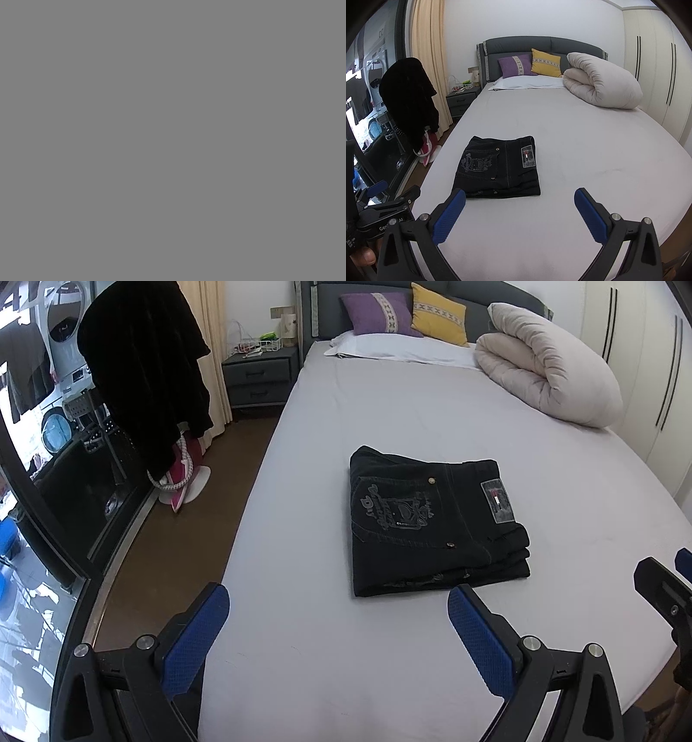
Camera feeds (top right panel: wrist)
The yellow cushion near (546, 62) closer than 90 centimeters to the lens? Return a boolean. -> False
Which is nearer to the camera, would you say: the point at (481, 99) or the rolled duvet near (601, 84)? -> The rolled duvet near (601, 84), it seems.
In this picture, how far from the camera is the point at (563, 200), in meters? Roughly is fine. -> Maybe 0.35 meters.
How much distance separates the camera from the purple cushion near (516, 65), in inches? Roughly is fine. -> Looks like 62 inches.
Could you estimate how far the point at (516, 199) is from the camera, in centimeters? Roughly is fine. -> It's about 36 centimeters away.
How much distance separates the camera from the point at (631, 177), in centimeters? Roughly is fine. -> 37 centimeters.
